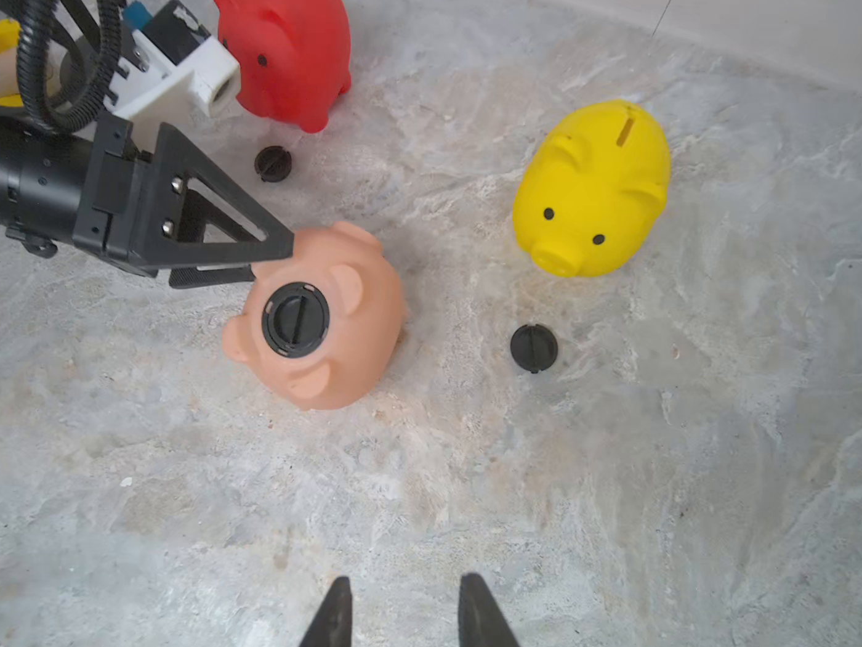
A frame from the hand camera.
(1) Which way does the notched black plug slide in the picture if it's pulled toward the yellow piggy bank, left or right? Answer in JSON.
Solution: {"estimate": "right"}
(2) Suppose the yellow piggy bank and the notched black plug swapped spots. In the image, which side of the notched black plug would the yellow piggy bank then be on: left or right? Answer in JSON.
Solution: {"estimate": "left"}
